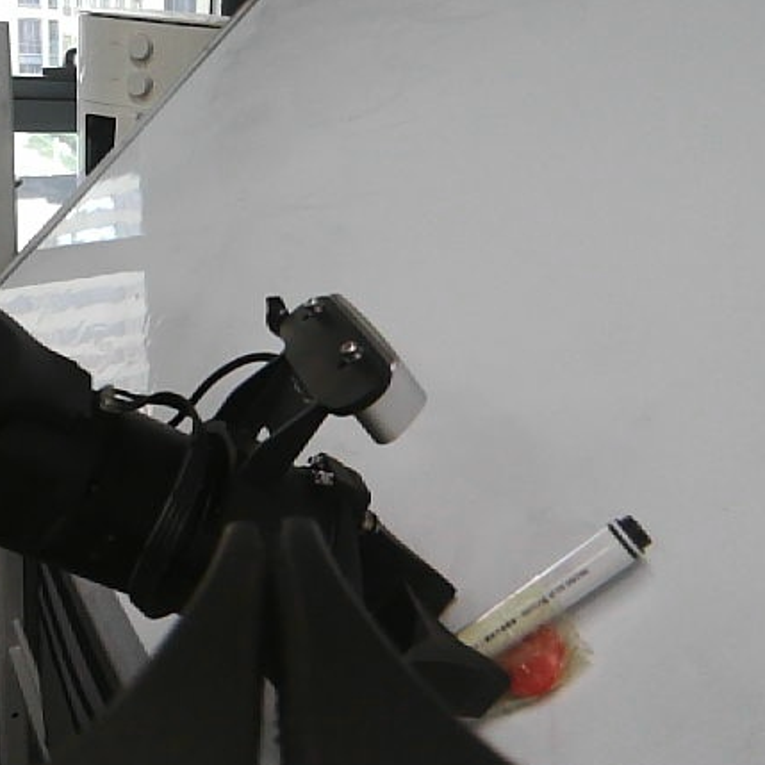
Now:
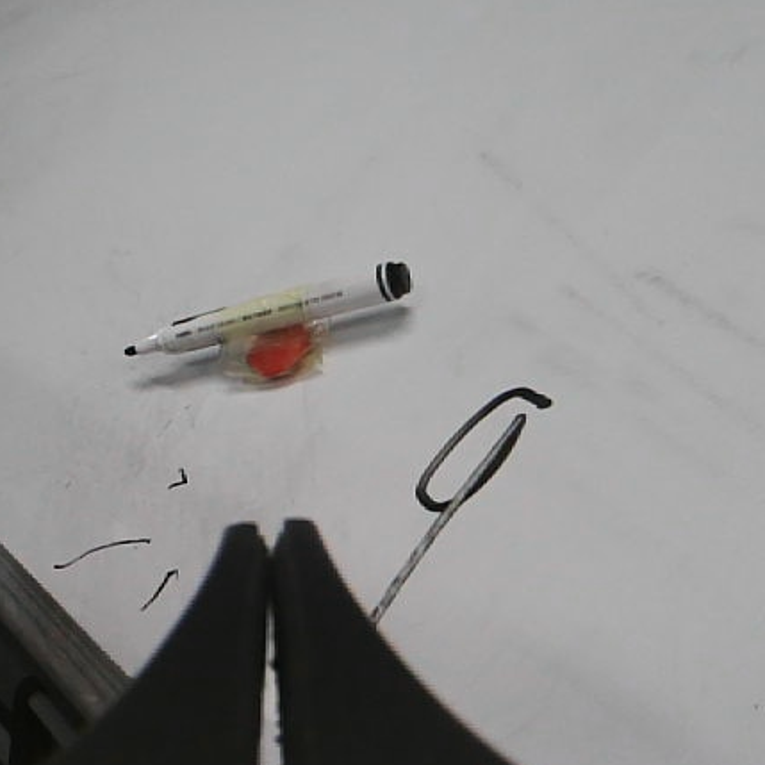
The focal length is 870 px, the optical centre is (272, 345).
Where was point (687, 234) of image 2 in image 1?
out of view
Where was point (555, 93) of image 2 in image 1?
out of view
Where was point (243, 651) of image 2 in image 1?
on the gripper
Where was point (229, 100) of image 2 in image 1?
[475, 288]
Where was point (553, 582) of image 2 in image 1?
out of view
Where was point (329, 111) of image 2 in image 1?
[594, 339]
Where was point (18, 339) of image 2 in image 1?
hidden
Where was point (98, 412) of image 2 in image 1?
hidden
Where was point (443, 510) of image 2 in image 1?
out of view
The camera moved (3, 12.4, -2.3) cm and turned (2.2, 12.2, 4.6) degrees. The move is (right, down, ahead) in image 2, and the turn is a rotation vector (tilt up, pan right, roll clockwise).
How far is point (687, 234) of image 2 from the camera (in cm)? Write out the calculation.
Match in image 1: out of view, so can't triangulate
Depth by eye ≈ 29.9 cm
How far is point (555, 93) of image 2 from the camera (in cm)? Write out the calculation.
Match in image 1: out of view, so can't triangulate
Depth by eye ≈ 36.6 cm
